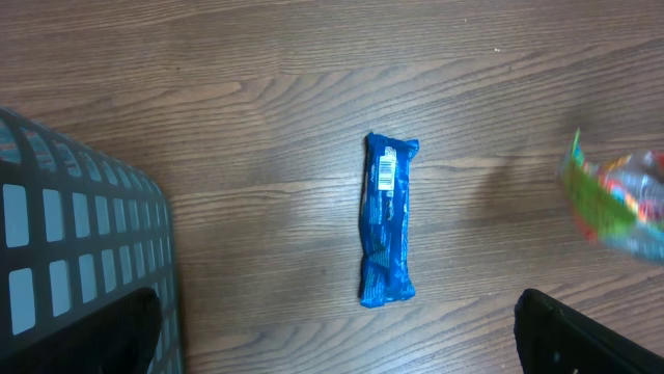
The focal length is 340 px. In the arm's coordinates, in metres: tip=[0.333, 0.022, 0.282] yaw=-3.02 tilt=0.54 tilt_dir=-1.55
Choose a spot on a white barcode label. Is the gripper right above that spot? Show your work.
White barcode label: pixel (386, 160)
Where the gripper would land: (316, 238)
Gap right in the picture ≈ 0.074 m
Gap up in the picture ≈ 0.088 m
Picture right, in the arm's axes = (cos(yaw), sin(yaw)) = (cos(-3.02), sin(-3.02)) = (-0.993, -0.121)
Picture up, in the arm's axes = (-sin(yaw), cos(yaw)) = (0.121, -0.993)
Move = gap right · picture right + gap up · picture up = 0.074 · (-0.993, -0.121) + 0.088 · (0.121, -0.993) = (-0.063, -0.096) m
Goal = tip + move = (0.333, 0.022) + (-0.063, -0.096) = (0.270, -0.074) m
Length of the move = √((-0.063)² + (-0.096)²) = 0.115 m
Lined up (within 0.02 m)? 0.115 ≥ 0.02, so no
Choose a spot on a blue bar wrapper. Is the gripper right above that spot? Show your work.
Blue bar wrapper: pixel (386, 286)
Where the gripper would land: (316, 238)
Gap right in the picture ≈ 0.077 m
Gap up in the picture ≈ -0.050 m
Picture right, in the arm's axes = (cos(yaw), sin(yaw)) = (cos(-3.02), sin(-3.02)) = (-0.993, -0.121)
Picture up, in the arm's axes = (-sin(yaw), cos(yaw)) = (0.121, -0.993)
Move = gap right · picture right + gap up · picture up = 0.077 · (-0.993, -0.121) + (-0.050) · (0.121, -0.993) = (-0.083, 0.040) m
Goal = tip + move = (0.333, 0.022) + (-0.083, 0.040) = (0.250, 0.062) m
Length of the move = √((-0.083)² + 0.040²) = 0.092 m
Lined up (within 0.02 m)? 0.092 ≥ 0.02, so no
